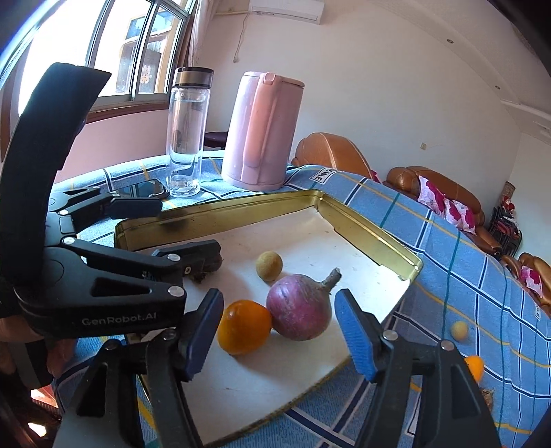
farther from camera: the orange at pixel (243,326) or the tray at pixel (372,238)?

the tray

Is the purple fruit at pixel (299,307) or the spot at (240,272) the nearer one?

the purple fruit at pixel (299,307)

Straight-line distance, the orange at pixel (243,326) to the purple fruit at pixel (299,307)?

approximately 3.9 centimetres

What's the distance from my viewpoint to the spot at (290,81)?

approximately 28.8 centimetres

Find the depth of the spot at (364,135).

approximately 216.0 centimetres

